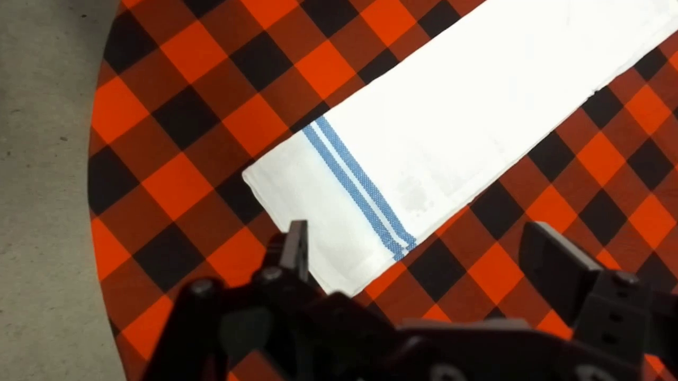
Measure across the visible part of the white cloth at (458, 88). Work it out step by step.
Actual size ≈ 13.9 cm
Edge pixels: (426, 44), (514, 164)
Apparent size = √((514 - 426)² + (164 - 44)²) = 149 px
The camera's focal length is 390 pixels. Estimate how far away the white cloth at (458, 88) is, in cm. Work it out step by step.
Depth = focal length · actual size / apparent size = 390 · 13.9 / 149 = 36.4 cm
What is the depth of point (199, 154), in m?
0.32
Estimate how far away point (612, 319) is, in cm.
9.1
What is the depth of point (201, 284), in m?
0.11
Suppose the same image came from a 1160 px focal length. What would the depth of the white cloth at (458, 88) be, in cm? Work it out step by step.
Depth = focal length · actual size / apparent size = 1160 · 13.9 / 149 = 108.2 cm
